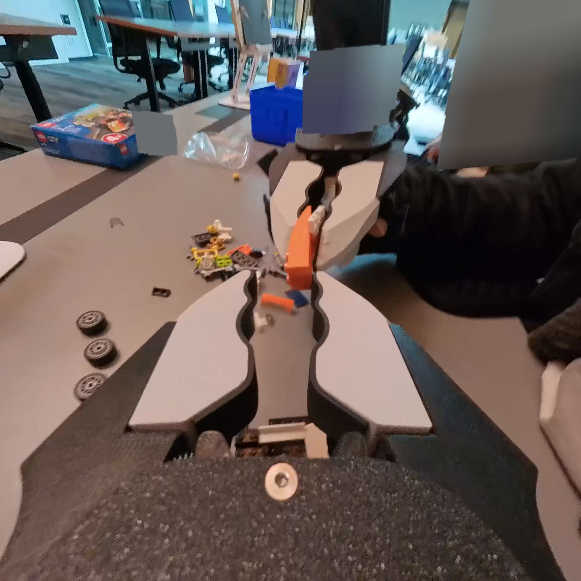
Tell me how far into the scene point (317, 251) sits, measured from the camera. Report lengths in millimeters. Just the number. Answer: 145
Tell me how far into the scene the lego box seen at (85, 135) sits, measured from the camera. Report lengths in millimeters. Just the number. Answer: 428
Taking depth into account, what's the distance between point (317, 251) and the lego box seen at (85, 135) in millimeters? Just the number. Answer: 495
Kindly provide the distance between point (578, 189) and the dark sleeve seen at (487, 233). Report lengths in millimeters. Just the number. Answer: 85
Point (213, 17) nearer to the lens than the dark sleeve seen at (487, 233)? True or false? Answer: false
Which one is deeper in the image, point (142, 206) or point (152, 61)? Answer: point (152, 61)
